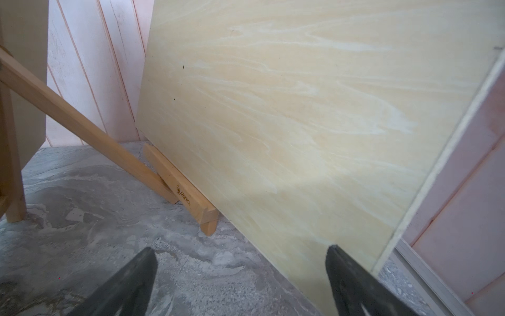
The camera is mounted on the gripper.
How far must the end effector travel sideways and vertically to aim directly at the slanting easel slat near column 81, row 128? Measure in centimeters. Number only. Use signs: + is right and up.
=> (-17.2, 2.8)
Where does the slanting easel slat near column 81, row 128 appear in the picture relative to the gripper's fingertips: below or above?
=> above
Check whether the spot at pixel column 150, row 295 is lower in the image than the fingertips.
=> yes
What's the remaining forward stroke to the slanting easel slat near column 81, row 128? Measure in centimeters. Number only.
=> 11.6
